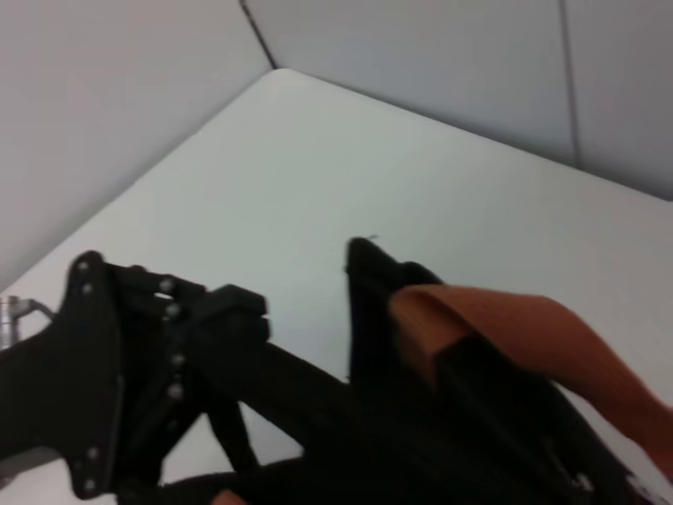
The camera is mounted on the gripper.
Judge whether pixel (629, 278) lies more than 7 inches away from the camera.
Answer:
Yep.
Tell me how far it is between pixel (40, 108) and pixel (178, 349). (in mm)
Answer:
Approximately 514 millimeters.
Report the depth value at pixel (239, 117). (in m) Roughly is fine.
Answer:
Approximately 0.71 meters.
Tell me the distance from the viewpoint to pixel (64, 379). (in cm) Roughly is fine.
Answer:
Approximately 21 centimeters.
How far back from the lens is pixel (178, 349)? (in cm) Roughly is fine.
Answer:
Approximately 20 centimeters.
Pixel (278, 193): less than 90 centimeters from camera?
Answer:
Yep.
